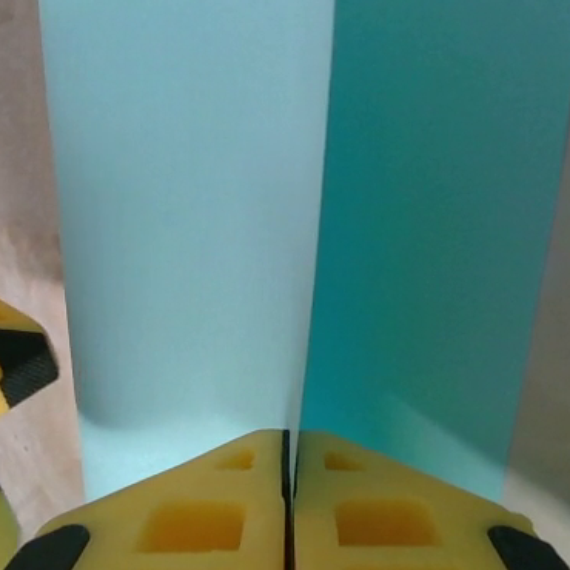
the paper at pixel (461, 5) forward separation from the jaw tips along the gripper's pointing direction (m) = 0.018
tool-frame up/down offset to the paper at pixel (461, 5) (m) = up by 0.065
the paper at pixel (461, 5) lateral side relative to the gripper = right
